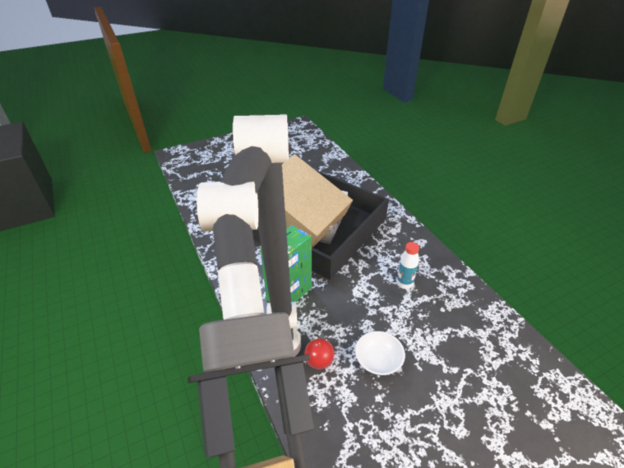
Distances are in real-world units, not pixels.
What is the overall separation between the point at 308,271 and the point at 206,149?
2.572 ft

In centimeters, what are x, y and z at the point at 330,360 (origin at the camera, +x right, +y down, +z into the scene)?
(3.7, 26.0, 86.3)

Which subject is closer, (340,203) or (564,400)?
(564,400)

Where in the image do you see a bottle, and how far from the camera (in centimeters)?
[408, 266], 99.8 centimeters

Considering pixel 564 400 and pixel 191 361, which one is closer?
pixel 564 400

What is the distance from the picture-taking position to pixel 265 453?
136.7 cm

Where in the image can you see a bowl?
(380, 353)

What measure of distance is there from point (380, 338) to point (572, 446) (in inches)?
15.67

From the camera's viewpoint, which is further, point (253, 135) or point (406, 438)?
point (406, 438)

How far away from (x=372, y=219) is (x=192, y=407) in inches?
36.84

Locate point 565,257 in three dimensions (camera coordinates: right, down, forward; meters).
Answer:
(1.227, 0.115, 2.022)

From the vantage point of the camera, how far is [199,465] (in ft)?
4.41

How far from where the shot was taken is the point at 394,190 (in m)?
2.44

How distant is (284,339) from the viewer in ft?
1.36

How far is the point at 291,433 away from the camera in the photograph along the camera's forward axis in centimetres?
39.7

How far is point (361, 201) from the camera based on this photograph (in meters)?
1.26

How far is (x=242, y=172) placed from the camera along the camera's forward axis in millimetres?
451

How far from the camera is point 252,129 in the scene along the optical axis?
454mm

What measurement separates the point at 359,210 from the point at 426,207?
1.15m

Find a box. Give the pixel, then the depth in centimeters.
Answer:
(311, 200), 111.0 centimeters
